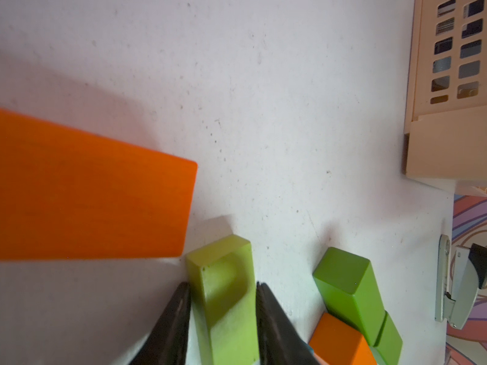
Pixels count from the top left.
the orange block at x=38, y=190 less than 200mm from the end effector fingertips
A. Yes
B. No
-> A
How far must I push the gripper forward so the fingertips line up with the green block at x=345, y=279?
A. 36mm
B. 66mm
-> A
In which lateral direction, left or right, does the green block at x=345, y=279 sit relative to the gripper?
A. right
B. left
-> A
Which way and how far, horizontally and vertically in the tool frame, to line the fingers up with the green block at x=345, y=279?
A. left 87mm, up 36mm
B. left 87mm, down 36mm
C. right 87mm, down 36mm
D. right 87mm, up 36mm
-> C
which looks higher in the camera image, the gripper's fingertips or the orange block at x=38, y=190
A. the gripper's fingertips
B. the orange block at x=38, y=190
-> B
